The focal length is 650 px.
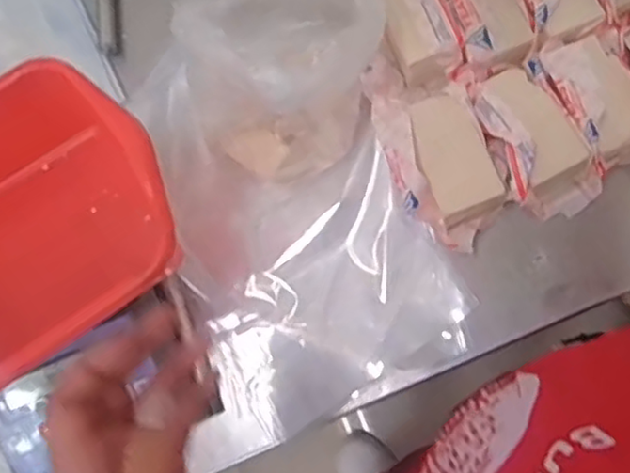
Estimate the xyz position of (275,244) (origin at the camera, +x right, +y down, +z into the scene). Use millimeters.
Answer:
(-37, 6, 671)

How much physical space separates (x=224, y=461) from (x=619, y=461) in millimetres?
442

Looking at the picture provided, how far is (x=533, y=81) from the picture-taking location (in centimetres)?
61.1

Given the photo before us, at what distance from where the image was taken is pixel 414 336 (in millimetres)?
642

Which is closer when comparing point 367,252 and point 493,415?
point 493,415

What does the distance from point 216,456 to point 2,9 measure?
1.838ft

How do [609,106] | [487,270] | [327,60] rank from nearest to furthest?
1. [327,60]
2. [609,106]
3. [487,270]

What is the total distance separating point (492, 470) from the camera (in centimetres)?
37.3

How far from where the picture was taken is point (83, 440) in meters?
0.361

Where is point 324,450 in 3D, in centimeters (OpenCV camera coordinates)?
(3.0, 46.4, 149.4)

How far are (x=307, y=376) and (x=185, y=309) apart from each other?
0.451 ft

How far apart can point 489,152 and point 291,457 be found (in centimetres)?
105.4

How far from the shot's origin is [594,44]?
0.604m

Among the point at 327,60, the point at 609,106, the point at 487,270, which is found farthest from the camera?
the point at 487,270

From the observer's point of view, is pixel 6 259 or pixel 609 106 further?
pixel 6 259

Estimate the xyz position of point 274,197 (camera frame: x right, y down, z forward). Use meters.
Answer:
(-0.039, -0.040, 0.669)

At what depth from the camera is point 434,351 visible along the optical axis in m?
0.635

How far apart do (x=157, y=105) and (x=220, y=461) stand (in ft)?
1.214

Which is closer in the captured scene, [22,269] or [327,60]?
[327,60]

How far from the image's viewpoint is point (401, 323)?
0.646m

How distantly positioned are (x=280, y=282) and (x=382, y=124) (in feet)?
0.613

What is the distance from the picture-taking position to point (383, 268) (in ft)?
2.140

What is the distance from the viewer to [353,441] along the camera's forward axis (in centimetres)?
150.0
